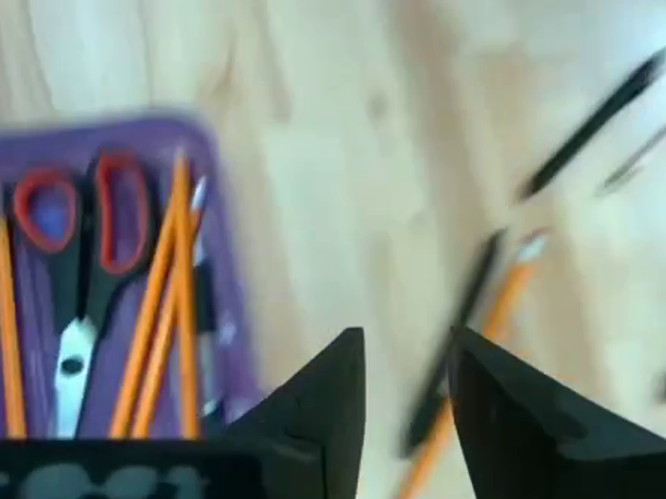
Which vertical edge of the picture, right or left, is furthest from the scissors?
Right

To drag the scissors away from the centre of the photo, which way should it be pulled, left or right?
Left

